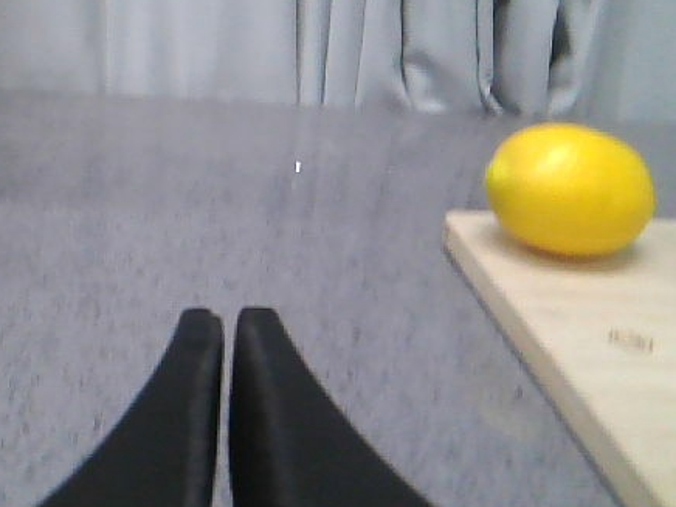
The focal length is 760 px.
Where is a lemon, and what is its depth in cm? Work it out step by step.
Position in the image: (568, 188)
Opposite edges: (570, 124), (570, 255)
Span in the image = 255 − 124 = 131 px
Actual span ≈ 6.6 cm
Depth = focal length × actual span / span in the image = 760 × 6.6 / 131 = 38.3 cm
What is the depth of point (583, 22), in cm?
75.1
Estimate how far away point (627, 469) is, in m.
0.255
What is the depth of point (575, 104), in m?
0.776
